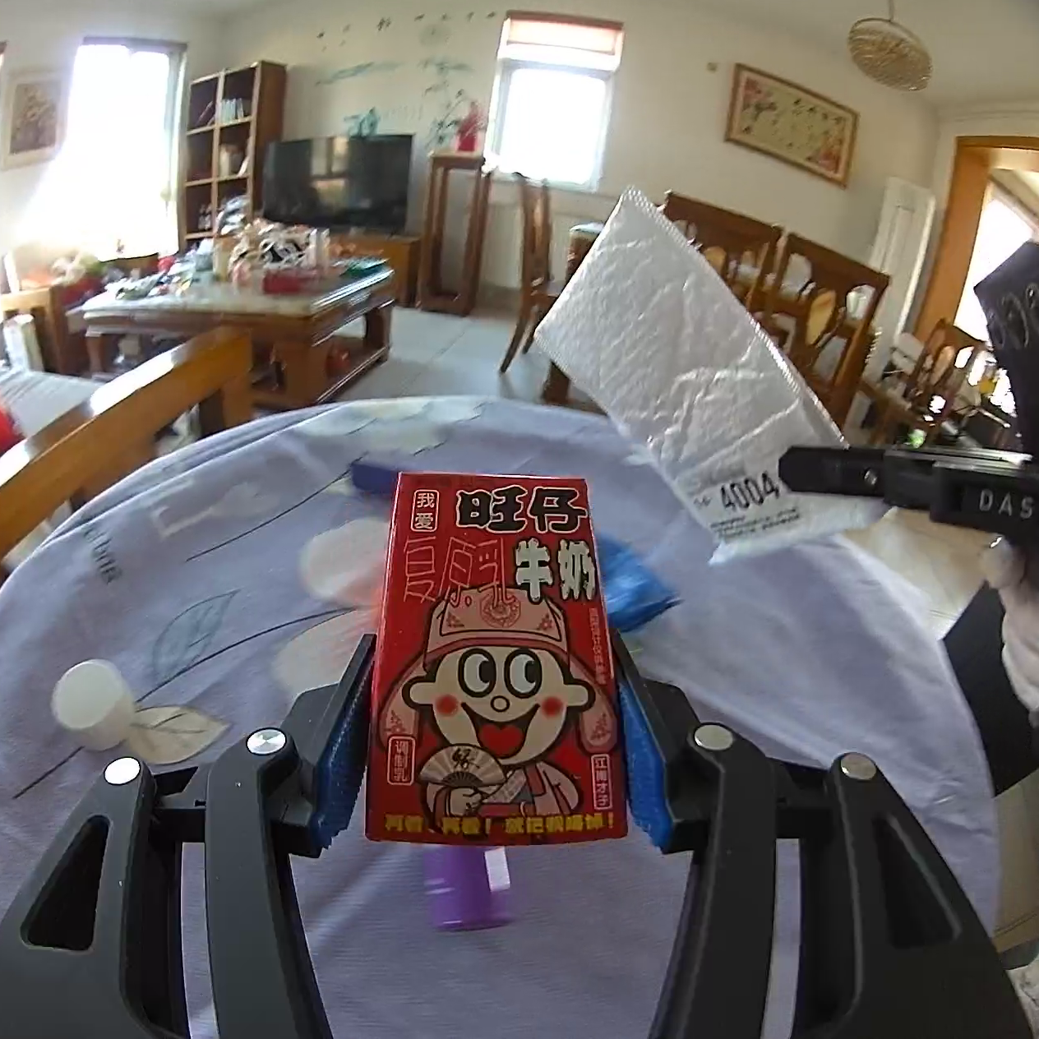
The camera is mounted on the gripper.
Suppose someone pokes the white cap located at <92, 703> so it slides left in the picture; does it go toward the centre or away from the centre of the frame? away from the centre
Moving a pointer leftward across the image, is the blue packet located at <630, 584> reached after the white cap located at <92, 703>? no
